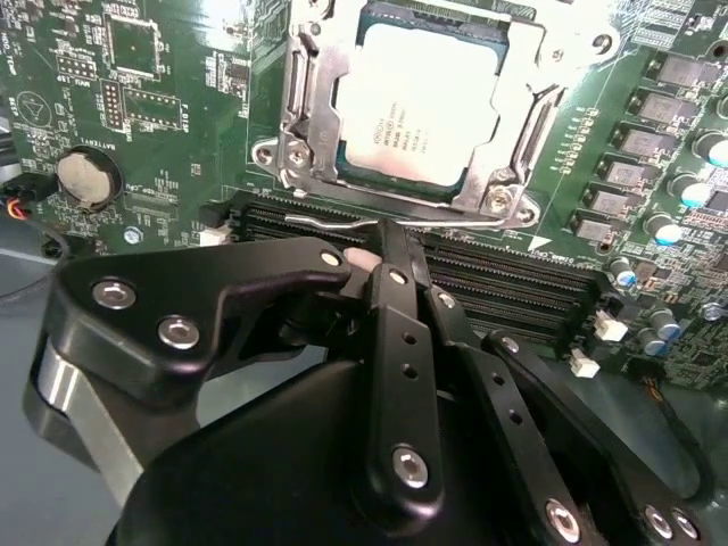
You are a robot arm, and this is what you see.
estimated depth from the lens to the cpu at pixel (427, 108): 13.7 centimeters
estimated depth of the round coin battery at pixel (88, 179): 16.6 centimeters
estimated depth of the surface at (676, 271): 16.6 centimeters
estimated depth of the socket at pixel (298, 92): 14.0 centimeters
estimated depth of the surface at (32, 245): 19.3 centimeters
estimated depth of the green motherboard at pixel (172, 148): 16.2 centimeters
